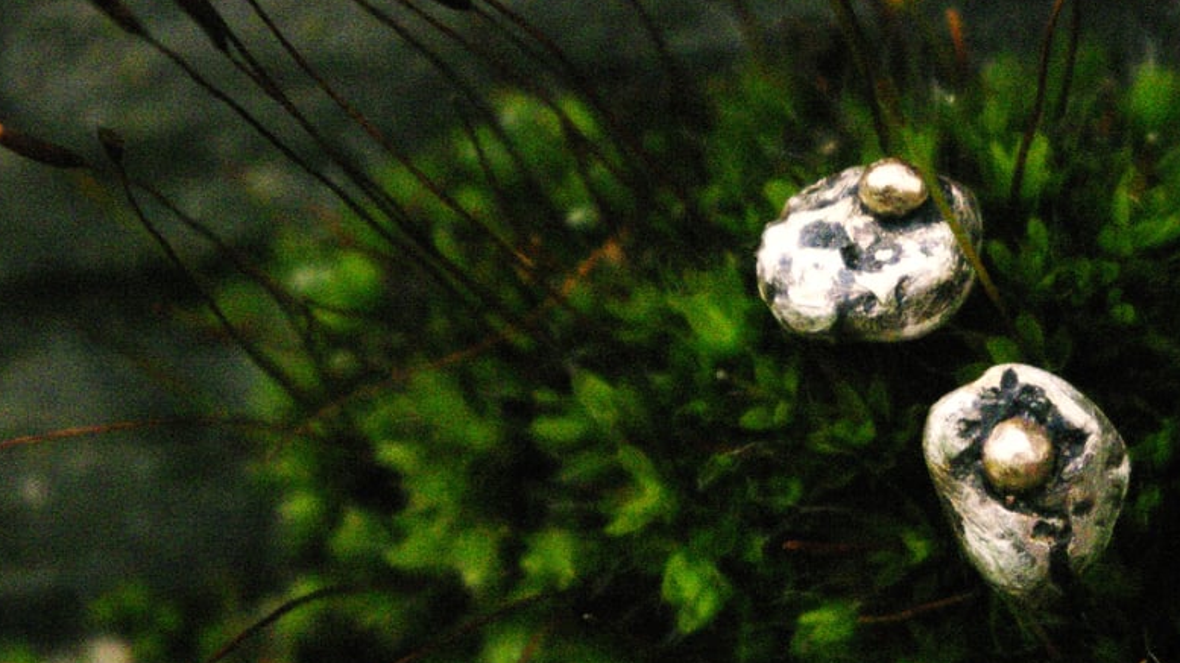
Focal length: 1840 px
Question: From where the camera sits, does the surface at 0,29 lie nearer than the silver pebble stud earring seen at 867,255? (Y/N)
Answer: N

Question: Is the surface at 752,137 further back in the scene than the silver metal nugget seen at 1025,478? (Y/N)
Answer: Y

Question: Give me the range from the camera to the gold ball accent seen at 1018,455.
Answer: The camera is separated from the gold ball accent seen at 1018,455 by 0.077 meters.

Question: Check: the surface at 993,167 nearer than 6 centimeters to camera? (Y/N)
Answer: N

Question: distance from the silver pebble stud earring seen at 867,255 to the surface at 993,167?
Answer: The Euclidean distance from the silver pebble stud earring seen at 867,255 to the surface at 993,167 measures 0.012 meters.

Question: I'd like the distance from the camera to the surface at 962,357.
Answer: The depth of the surface at 962,357 is 0.089 meters.

